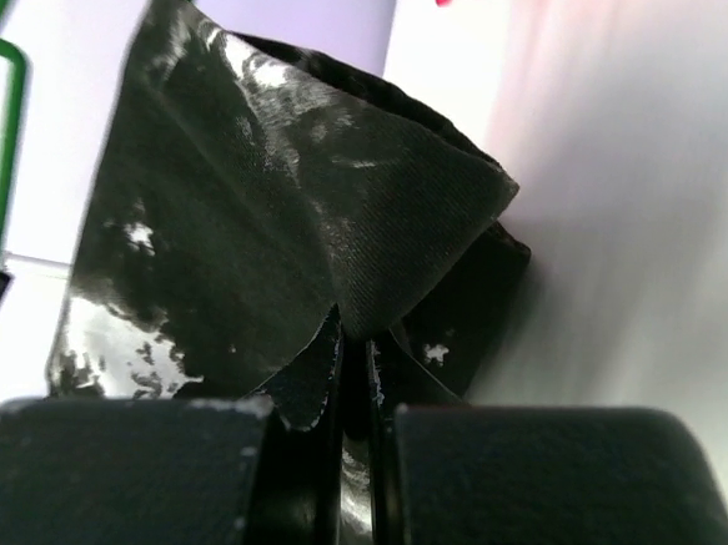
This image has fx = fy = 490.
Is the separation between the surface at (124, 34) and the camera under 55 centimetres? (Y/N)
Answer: N
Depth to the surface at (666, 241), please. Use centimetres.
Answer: 19.8 centimetres
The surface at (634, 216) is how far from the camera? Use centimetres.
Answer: 21.6 centimetres
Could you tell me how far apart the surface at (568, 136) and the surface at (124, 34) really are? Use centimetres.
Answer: 70.4 centimetres
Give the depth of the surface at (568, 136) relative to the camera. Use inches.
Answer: 10.7 inches
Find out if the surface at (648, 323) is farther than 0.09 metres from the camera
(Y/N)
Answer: Y
